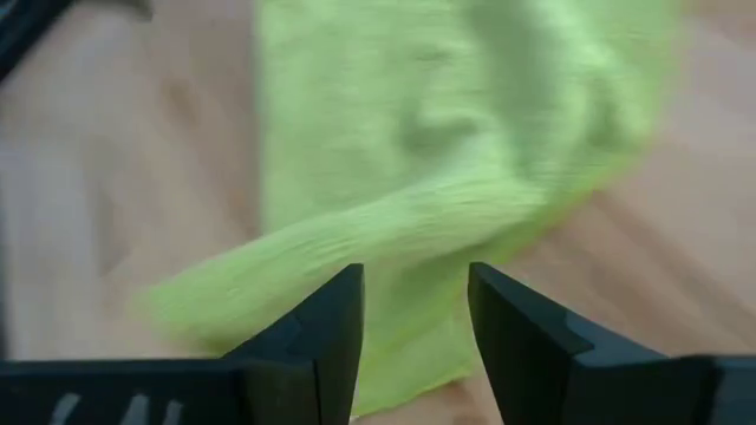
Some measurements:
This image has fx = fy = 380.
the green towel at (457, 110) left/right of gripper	Right.
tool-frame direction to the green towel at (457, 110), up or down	Up.
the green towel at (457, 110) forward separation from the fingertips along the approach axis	10.1 cm.
